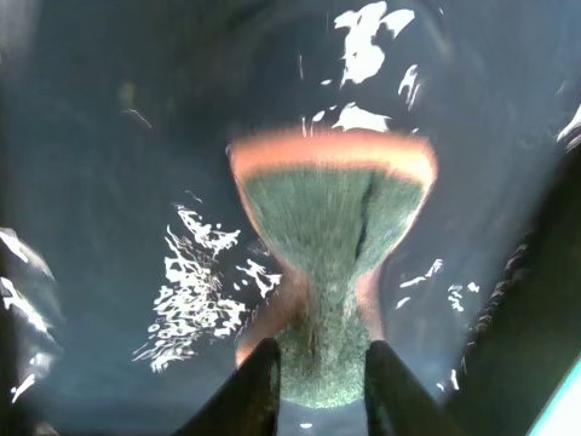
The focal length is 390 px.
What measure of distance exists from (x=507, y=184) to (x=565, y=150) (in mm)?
20

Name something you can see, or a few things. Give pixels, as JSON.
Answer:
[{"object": "green-and-orange sponge", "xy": [334, 218]}]

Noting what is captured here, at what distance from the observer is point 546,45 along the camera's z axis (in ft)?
0.33

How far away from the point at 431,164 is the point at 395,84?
2.7cm

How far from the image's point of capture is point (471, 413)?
0.492 ft

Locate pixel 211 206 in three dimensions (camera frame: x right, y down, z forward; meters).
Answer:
(-0.024, -0.004, 0.124)

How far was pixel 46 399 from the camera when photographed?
6.37 inches

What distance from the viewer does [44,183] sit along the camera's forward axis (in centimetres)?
12.1

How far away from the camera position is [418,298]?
14.0 cm

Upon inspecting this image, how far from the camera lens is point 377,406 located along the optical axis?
0.07m

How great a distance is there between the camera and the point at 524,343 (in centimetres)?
12.8

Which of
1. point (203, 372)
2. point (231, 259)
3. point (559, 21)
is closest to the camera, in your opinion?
point (559, 21)

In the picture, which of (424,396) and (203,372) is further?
(203,372)

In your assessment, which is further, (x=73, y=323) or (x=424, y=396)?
(x=73, y=323)

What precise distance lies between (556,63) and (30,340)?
7.64 inches

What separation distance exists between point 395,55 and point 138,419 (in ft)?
0.56

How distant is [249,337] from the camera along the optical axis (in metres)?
0.15

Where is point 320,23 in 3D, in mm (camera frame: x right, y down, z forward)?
(8, -50, 101)
